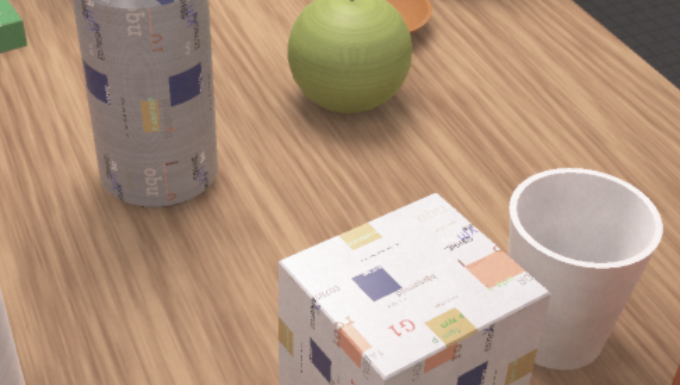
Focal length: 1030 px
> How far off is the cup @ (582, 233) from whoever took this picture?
~50.7 centimeters
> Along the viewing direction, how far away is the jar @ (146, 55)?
~50.8 centimeters
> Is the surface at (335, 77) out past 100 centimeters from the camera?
No
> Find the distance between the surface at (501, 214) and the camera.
~58.5 centimeters
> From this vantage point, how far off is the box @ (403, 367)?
~34.8 centimeters
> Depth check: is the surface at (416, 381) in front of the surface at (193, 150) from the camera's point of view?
Yes
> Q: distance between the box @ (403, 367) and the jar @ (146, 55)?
~23.6 centimeters
